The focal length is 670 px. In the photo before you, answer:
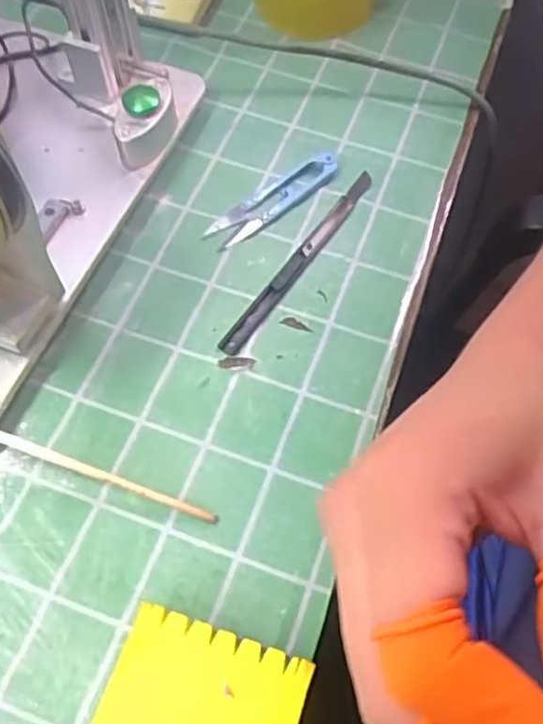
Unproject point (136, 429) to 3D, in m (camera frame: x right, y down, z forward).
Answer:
(-0.073, 0.036, 0.371)

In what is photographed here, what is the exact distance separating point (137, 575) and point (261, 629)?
0.216 feet

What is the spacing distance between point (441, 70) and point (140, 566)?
0.41 m

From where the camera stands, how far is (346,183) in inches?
17.49

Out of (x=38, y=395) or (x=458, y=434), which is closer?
(x=458, y=434)

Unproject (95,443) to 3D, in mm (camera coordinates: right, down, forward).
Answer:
(-94, 44, 369)

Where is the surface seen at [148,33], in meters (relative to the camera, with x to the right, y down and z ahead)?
(-0.090, -0.244, 0.495)

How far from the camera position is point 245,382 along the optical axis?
0.38 meters

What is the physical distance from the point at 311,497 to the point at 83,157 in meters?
0.26

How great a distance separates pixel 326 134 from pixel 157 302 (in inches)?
6.93

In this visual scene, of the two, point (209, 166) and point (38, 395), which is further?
point (209, 166)

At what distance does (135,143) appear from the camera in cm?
41.2

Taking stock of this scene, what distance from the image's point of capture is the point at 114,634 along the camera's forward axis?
1.059 ft

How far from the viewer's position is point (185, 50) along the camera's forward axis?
0.51 metres

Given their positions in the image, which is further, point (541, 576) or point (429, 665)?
point (541, 576)

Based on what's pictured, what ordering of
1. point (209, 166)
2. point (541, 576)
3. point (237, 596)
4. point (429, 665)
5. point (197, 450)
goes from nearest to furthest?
1. point (429, 665)
2. point (541, 576)
3. point (237, 596)
4. point (197, 450)
5. point (209, 166)

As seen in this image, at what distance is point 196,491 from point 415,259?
0.648 feet

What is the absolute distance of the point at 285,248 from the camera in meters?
0.42

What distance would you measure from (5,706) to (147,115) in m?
0.33

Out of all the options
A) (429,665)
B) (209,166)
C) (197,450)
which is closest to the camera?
(429,665)

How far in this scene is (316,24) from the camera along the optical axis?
20.16 inches

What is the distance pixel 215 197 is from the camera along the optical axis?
442mm

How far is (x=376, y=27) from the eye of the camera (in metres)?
0.52
